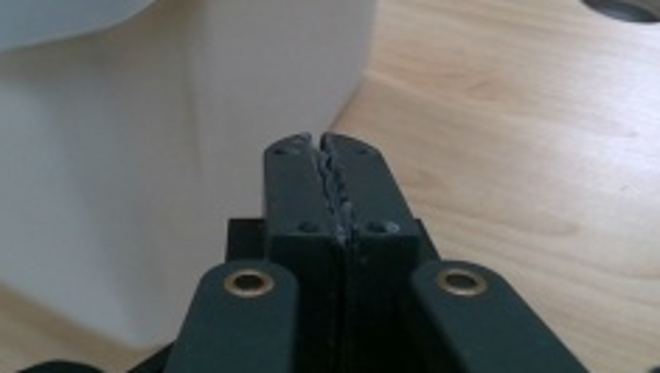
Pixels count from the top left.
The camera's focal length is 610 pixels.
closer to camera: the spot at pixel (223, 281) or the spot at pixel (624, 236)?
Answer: The spot at pixel (223, 281).
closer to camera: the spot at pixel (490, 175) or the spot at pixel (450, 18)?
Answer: The spot at pixel (490, 175).
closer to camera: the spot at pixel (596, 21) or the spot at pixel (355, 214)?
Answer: The spot at pixel (355, 214).
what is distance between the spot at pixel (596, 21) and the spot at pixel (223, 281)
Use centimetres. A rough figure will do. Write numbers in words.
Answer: Twenty-eight centimetres.
